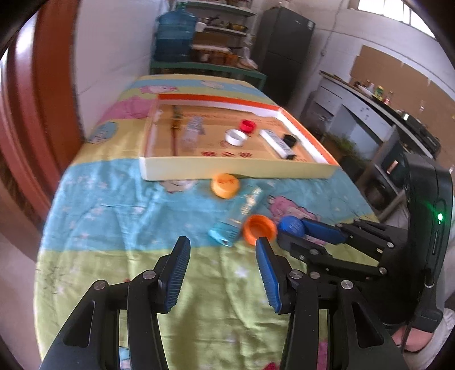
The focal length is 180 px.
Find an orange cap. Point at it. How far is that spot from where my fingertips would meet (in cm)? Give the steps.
Where the fingertips would meet: pixel (223, 240), depth ≈ 13.1 cm
Orange cap: pixel (225, 185), depth ≈ 19.3 cm
Forward = object depth - fingertip depth = 19.3 - 13.1 = 6.2 cm
Right of the fingertips ≈ 0.1 cm
Down from the fingertips ≈ -4.5 cm
Straight-line distance = sqrt(forward^2 + right^2 + down^2) = sqrt(6.2^2 + 0.1^2 + (-4.5)^2) = 7.7 cm
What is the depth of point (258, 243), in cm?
11.2
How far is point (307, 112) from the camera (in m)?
1.47
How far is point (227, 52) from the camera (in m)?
0.93
